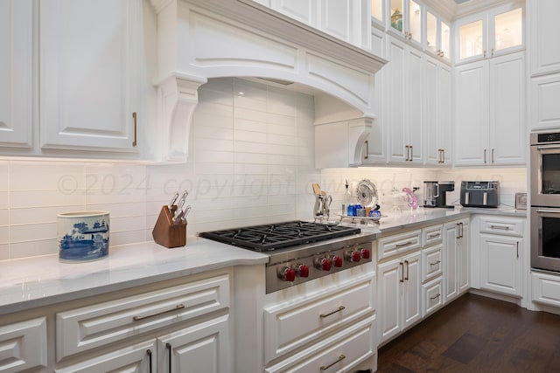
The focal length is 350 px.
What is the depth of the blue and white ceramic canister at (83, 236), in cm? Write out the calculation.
Opposite edges: (57, 235), (109, 235)
True span ≈ 22.3 cm
Span in pixels = 109 − 57 = 52 px
Depth = focal length × true span ÷ span in pixels = 350 × 22.3 ÷ 52 = 150.1 cm
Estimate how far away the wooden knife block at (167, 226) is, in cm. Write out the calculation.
Opposite edges: (167, 205), (167, 248)
True span ≈ 22.0 cm
Span in pixels = 248 − 205 = 43 px
Depth = focal length × true span ÷ span in pixels = 350 × 22.0 ÷ 43 = 179.1 cm
